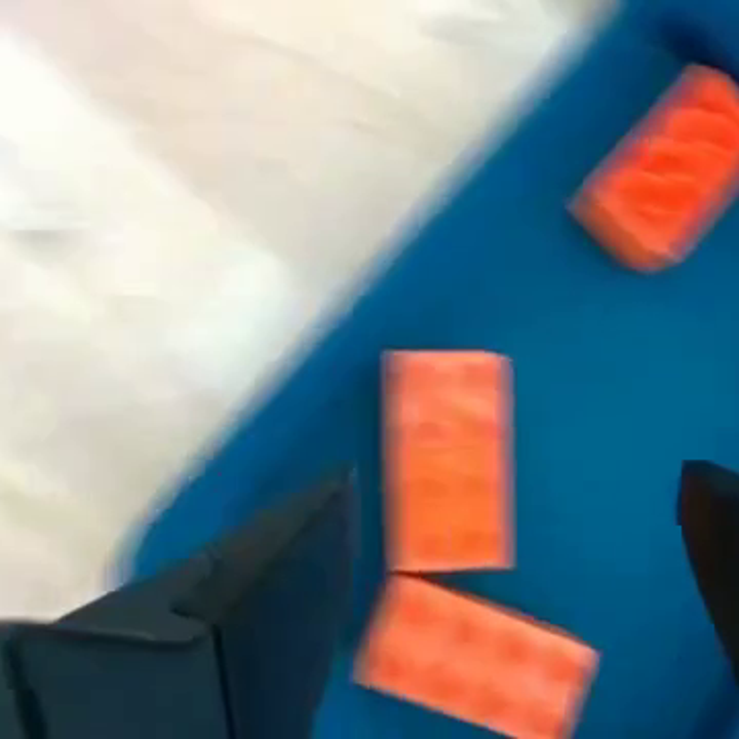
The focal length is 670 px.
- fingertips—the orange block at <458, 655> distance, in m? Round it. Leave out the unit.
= 0.10
